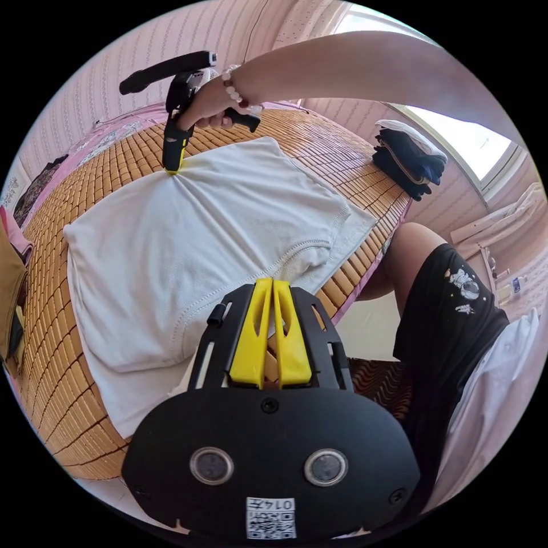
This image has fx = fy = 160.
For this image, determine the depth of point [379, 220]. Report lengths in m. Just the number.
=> 0.322
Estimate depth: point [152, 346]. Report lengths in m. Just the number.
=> 0.138
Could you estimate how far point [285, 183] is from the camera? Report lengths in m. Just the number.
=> 0.276
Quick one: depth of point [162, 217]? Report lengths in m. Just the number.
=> 0.199
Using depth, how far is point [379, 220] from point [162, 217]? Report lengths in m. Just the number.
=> 0.440
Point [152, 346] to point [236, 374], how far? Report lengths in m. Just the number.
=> 0.145
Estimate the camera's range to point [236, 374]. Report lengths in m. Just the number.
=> 0.061
